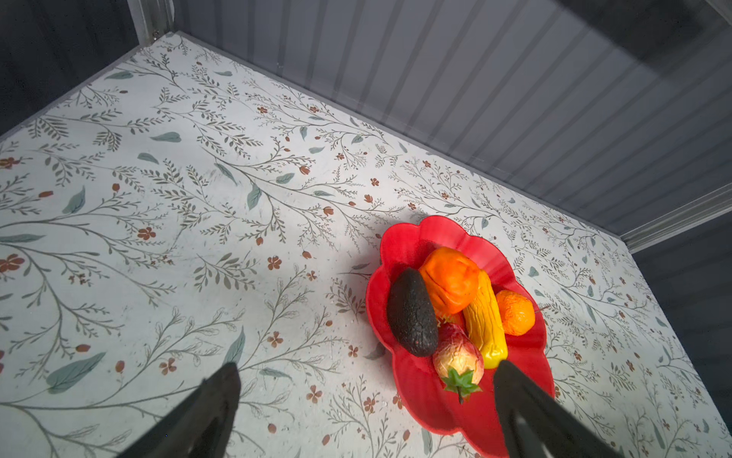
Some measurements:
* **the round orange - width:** 4.3 cm
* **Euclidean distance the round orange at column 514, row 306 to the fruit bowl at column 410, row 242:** 15.0 cm
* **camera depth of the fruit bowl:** 35.1 cm
